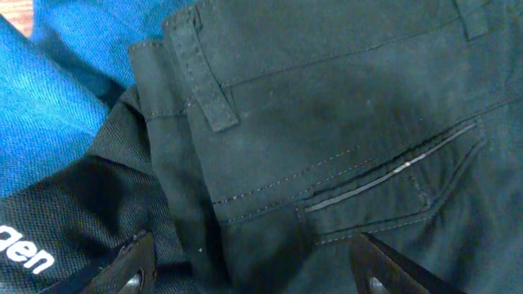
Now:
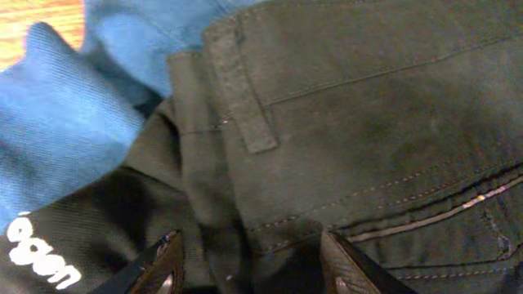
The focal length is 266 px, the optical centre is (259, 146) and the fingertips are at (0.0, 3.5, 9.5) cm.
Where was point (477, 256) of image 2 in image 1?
[406, 211]
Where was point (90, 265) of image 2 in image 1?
[63, 248]
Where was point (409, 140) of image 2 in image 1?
[350, 118]
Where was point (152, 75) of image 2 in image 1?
[113, 65]
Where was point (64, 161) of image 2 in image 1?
[23, 153]
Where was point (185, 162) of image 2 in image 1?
[152, 146]
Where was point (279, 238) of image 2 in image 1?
[246, 210]
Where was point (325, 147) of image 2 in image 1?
[281, 124]
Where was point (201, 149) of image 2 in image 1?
[167, 133]
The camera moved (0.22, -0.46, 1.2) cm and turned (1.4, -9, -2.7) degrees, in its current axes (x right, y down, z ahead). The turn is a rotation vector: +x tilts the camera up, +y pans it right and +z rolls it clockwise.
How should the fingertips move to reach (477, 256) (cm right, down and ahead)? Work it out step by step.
In image 1: (406, 211)
Lens distortion: small
With the camera's turn undone = (406, 211) rotated by (-1.4, 9, 2.7) degrees = (464, 234)
Disparity in y = 234 - 256 = -22 px
Pixels from centre = 234 - 146 = 88 px
Depth = (focal length * move down - pixels from centre * move ahead) / disparity = (266 * (-0.46) - 88 * 1.2) / (-22) = (-122.36 - 105.6) / (-22) = -227.96 / (-22) = 10.4 cm
Right of the camera ~ 8.7 cm
Down from the camera ~ 4.4 cm
Offset = (right, down, depth) - fingertips = (8.7, 4.4, 10.4) - (0.0, 3.5, 9.5) = (8.7, 0.9, 0.9) cm
Would the fingertips close on that exact spot? no
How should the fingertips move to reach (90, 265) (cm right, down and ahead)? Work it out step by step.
In image 1: (63, 248)
Lens distortion: small
With the camera's turn undone = (63, 248) rotated by (-1.4, 9, 2.7) degrees = (116, 238)
Disparity in y = 238 - 265 = -27 px
Pixels from centre = 238 - 146 = 92 px
Depth = (focal length * move down - pixels from centre * move ahead) / disparity = (266 * (-0.46) - 92 * 1.2) / (-27) = (-122.36 - 110.4) / (-27) = -232.76 / (-27) = 8.6 cm
Right of the camera = (x - centre x) * depth / focal length = (90 - 259) * 8.6 / 266 = -5.5 cm
Down from the camera = (y - centre y) * depth / focal length = (265 - 146) * 8.6 / 266 = 3.8 cm
Offset = (right, down, depth) - fingertips = (-5.5, 3.8, 8.6) - (0.0, 3.5, 9.5) = (-5.5, 0.3, -0.9) cm
Would the fingertips close on that exact spot? no
